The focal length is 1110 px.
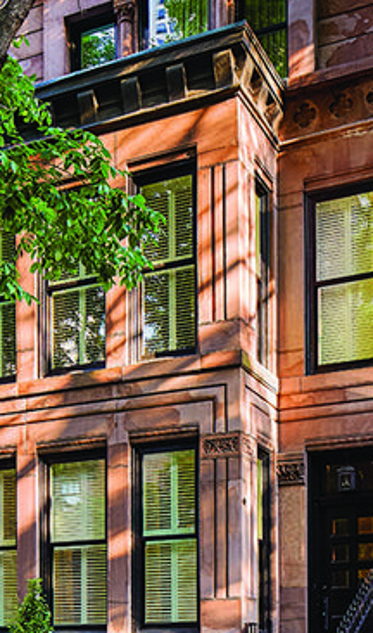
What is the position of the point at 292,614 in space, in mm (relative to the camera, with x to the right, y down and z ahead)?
(1396, 3887, 14707)

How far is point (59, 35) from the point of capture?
1789cm

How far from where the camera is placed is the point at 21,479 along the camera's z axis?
626 inches

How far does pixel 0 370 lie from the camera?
662 inches

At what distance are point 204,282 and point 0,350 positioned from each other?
404cm

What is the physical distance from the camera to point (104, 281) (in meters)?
11.1

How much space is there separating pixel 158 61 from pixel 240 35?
1408mm

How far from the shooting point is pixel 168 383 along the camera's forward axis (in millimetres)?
14470

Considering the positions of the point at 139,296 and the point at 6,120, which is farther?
the point at 139,296

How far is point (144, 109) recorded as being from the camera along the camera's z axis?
15.1 metres

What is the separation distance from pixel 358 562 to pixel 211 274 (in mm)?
4304

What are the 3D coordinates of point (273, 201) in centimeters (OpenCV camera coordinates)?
(123, -162, 1561)

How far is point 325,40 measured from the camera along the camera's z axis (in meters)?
15.5

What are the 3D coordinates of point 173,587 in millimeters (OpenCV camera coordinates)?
(-153, 3398, 14273)

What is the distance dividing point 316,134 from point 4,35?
6846 millimetres

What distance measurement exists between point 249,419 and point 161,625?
9.28 feet

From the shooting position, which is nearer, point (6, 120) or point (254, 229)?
point (6, 120)

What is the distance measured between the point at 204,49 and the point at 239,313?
3422 mm

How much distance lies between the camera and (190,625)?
1400 centimetres

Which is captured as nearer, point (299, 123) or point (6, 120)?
point (6, 120)

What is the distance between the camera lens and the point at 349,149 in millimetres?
15198
